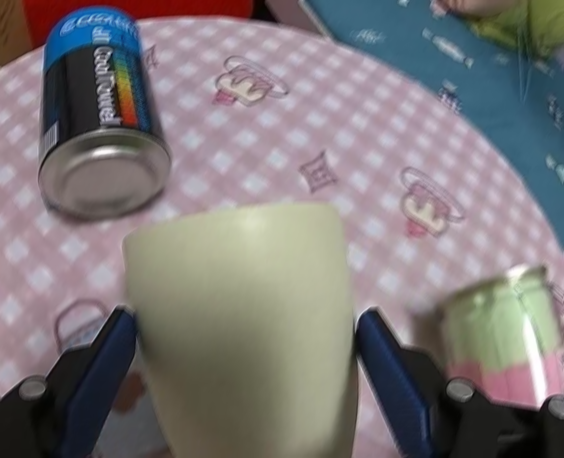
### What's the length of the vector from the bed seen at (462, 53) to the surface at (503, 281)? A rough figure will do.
About 1037 millimetres.

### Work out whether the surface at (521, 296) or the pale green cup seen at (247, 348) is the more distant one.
The surface at (521, 296).

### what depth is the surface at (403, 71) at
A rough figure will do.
About 788 millimetres.

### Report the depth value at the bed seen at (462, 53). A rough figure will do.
About 930 millimetres.

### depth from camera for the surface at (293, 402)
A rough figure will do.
About 98 millimetres.

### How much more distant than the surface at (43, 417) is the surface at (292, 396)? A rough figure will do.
About 35 millimetres.

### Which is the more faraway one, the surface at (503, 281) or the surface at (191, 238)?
The surface at (503, 281).

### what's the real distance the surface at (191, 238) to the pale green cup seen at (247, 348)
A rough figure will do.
About 33 millimetres.

